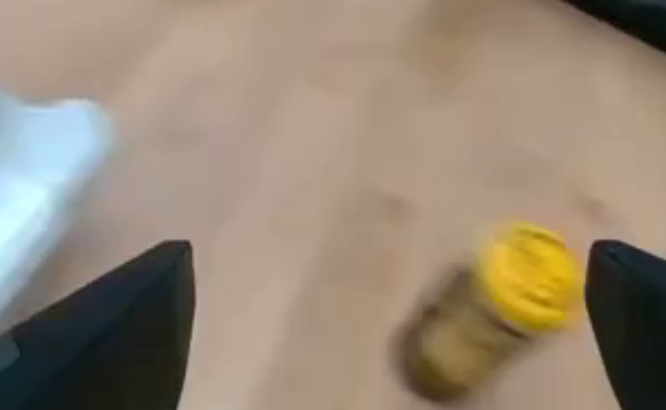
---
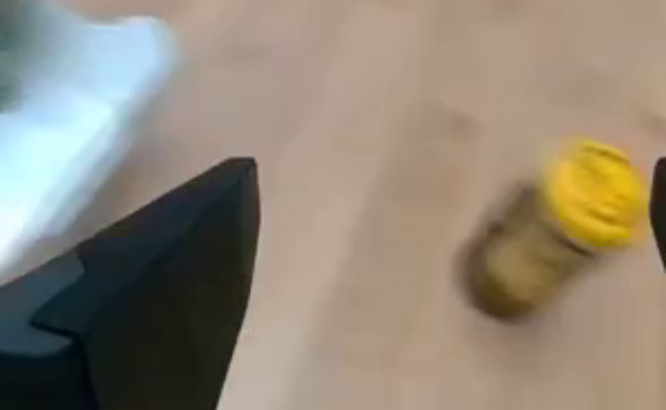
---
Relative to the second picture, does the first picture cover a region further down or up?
Up

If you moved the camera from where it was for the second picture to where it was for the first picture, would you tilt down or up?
Up

